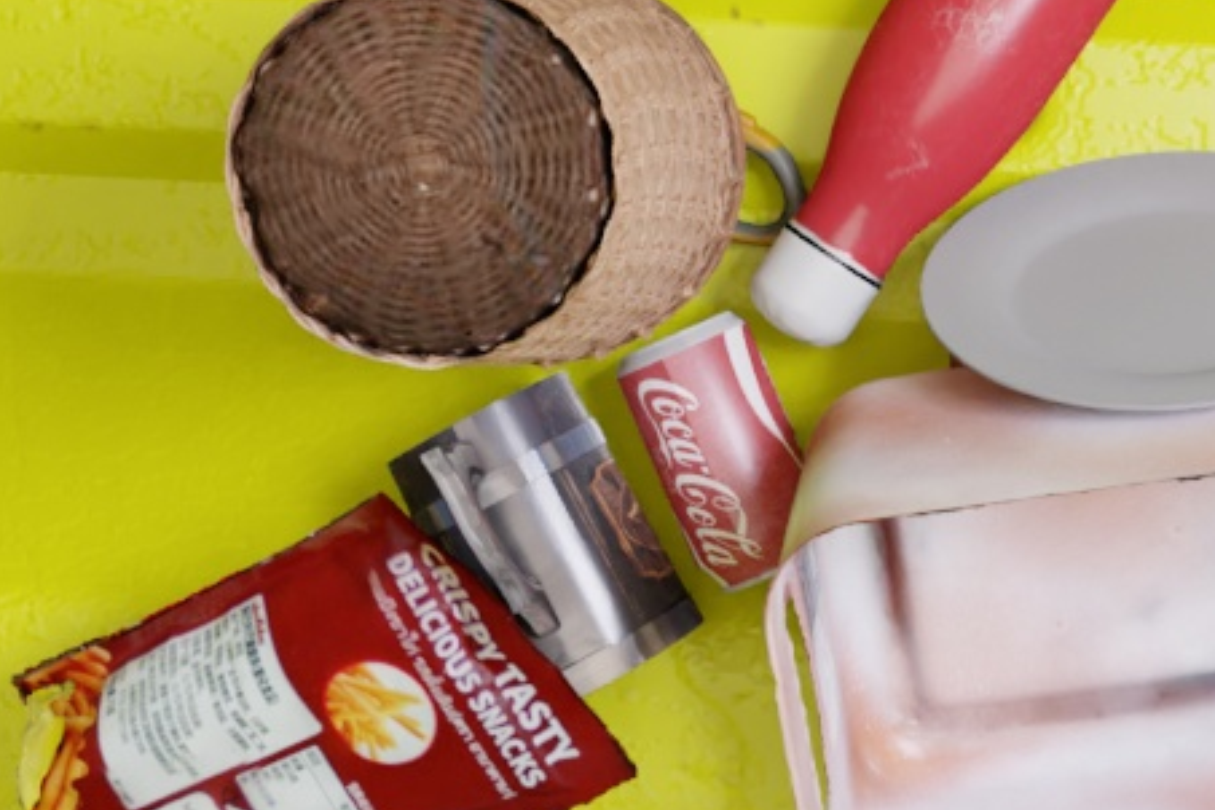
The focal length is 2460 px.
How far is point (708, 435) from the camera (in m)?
0.905
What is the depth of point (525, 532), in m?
0.858
